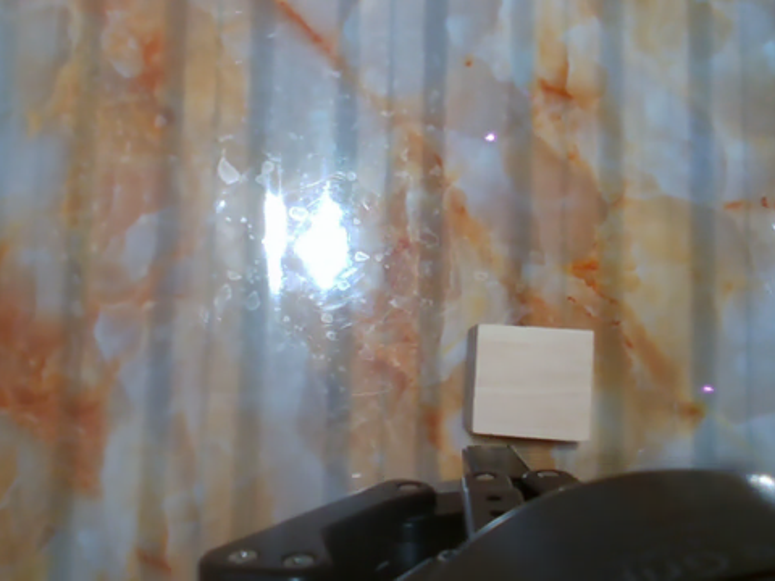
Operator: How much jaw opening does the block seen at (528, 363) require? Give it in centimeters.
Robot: ~5.4 centimeters
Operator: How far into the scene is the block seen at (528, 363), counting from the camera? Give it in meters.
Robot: ~0.320 meters
